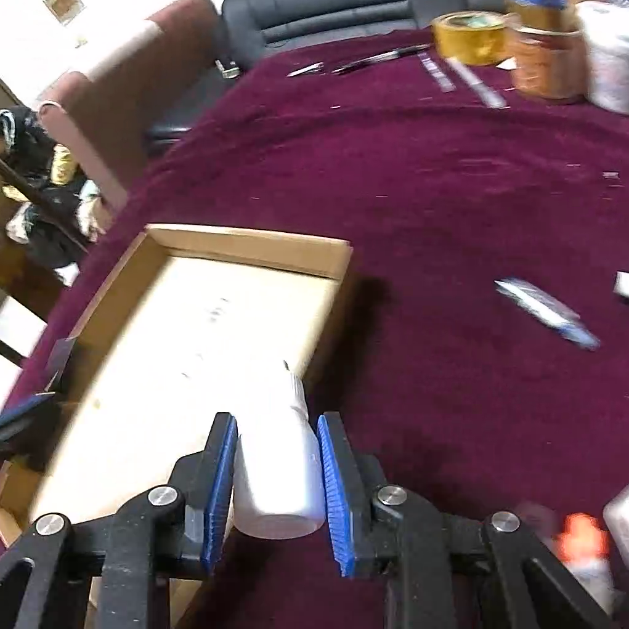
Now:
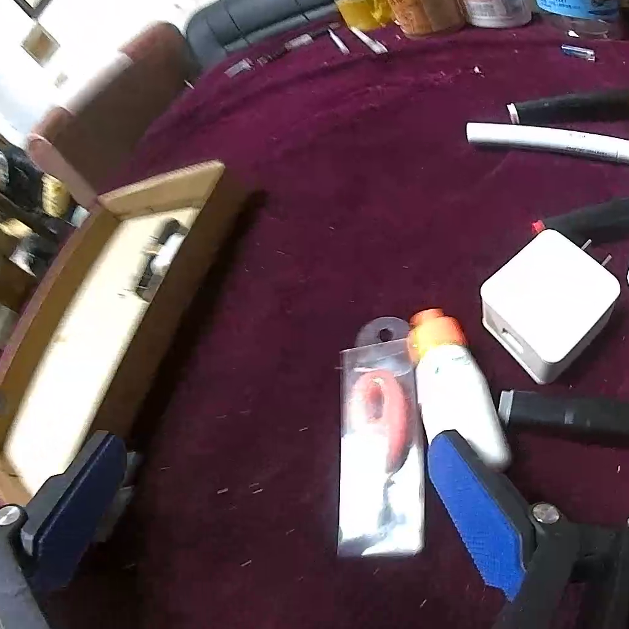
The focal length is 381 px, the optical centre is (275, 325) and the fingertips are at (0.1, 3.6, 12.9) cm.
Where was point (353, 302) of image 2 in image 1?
[504, 480]
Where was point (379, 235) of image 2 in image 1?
[530, 397]
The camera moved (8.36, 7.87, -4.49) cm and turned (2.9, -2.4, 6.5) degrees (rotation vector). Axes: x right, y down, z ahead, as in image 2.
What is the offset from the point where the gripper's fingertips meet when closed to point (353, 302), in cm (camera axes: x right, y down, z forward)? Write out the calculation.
In image 1: (504, 480)
Lens distortion: too large to triangulate
Estimated depth ≈ 18.9 cm
Right of the camera = (x - centre x) × depth / focal length = (353 - 275) × 18.9 / 381 = 3.9 cm
Down from the camera = (y - centre y) × depth / focal length = (302 - 325) × 18.9 / 381 = -1.1 cm
From the fingertips = (right, down, depth) - fingertips = (3.9, -1.1, 18.9) - (0.1, 3.6, 12.9) = (3.8, -4.7, 6.0) cm
If I closed now, would that point be between the fingertips? no
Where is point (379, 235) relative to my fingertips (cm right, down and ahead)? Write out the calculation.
In image 1: (530, 397)
Lens distortion: too large to triangulate
Estimated depth ≈ 20.3 cm
Right of the camera ≈ 5.8 cm
Down from the camera ≈ -5.0 cm
From the fingertips = (right, down, depth) - fingertips = (5.8, -5.0, 20.3) - (0.1, 3.6, 12.9) = (5.7, -8.6, 7.4) cm
If I closed now, would that point be between the fingertips? no
